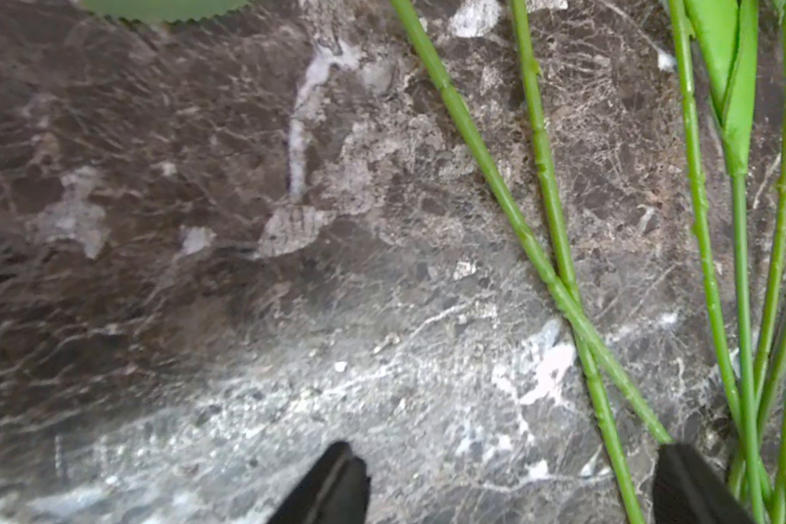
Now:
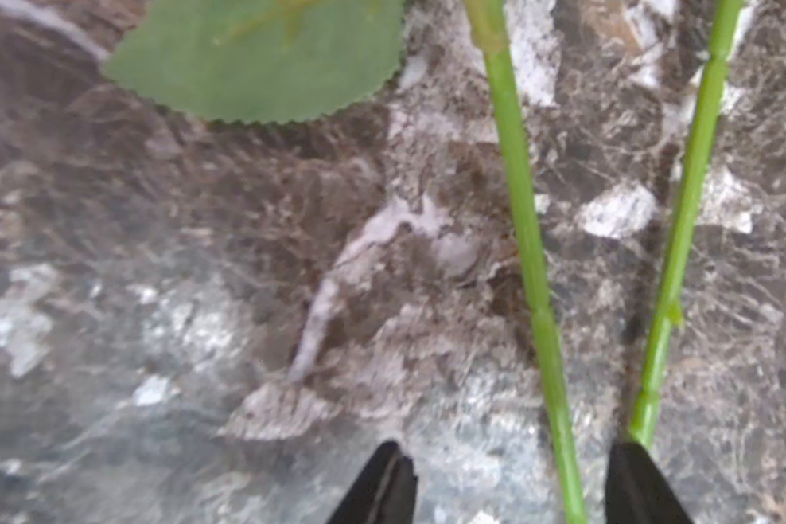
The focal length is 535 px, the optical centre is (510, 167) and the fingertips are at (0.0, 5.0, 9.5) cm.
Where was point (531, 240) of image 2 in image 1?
[424, 49]
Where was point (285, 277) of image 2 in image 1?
[262, 127]
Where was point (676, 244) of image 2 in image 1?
[520, 25]
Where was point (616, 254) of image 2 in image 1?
[485, 47]
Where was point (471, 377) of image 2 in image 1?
[418, 164]
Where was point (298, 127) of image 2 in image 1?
[234, 14]
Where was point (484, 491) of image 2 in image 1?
[456, 245]
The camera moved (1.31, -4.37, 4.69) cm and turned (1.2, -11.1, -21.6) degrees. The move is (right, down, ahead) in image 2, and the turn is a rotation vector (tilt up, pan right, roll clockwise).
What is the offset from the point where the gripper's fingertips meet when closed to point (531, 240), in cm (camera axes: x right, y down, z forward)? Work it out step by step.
Same point in image 1: (424, 49)
Lens distortion: small, but non-square pixels can throw off triangulation
Estimated depth ≈ 10.8 cm
Right of the camera = (x − centre x) × depth / focal length = (531 − 510) × 10.8 / 535 = 0.4 cm
Down from the camera = (y − centre y) × depth / focal length = (240 − 167) × 10.8 / 535 = 1.5 cm
From the fingertips = (right, down, depth) − fingertips = (0.4, 1.5, 10.8) − (0.0, 5.0, 9.5) = (0.4, -3.5, 1.3) cm
Between the fingers? no
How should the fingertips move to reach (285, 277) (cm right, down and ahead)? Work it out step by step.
Same point in image 1: (262, 127)
Lens distortion: small
With the camera's turn undone = (262, 127) rotated by (-1.2, 11.1, 21.6) degrees = (404, 76)
Parallax in y = 76 − 277 = -201 px
Pixels from centre = 76 − 167 = -91 px
Depth = (focal length × move down − pixels from centre × move ahead) / parallax = (535 × (-4.37) − (-91) × 4.69) / (-201) = (-2337.95 − (-426.79)) / (-201) = -1911.16 / (-201) = 9.5 cm
Right of the camera ≈ -4.0 cm
Down from the camera ≈ 1.8 cm
From the fingertips = (right, down, depth) − fingertips = (-4.0, 1.8, 9.5) − (0.0, 5.0, 9.5) = (-4.0, -3.2, 0.0) cm
Between the fingers? no
